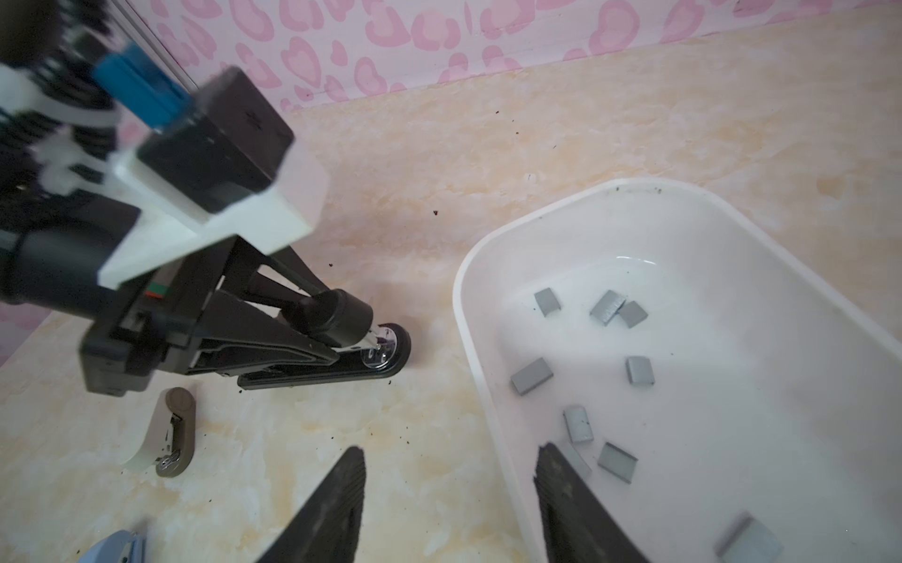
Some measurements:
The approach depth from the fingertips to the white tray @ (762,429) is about 55 millimeters.
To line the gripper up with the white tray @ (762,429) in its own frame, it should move 171 millimeters right and 55 millimeters down.
